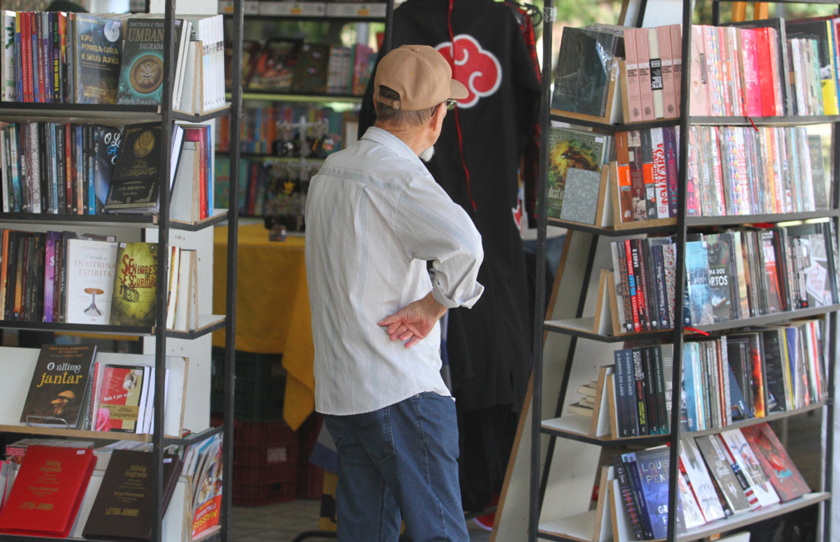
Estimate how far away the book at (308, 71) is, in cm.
1123.4
